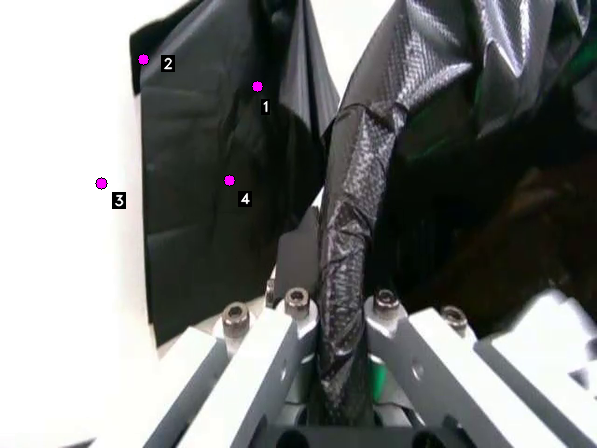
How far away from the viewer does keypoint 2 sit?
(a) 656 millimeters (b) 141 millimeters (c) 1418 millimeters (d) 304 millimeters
(d)
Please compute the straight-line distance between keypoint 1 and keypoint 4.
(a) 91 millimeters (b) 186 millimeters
(a)
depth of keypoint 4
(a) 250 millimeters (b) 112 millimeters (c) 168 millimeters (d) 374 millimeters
(d)
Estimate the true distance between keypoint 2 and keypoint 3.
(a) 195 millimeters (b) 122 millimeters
(b)
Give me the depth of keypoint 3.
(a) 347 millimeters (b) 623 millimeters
(a)
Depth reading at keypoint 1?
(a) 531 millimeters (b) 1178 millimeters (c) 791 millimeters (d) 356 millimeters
(d)
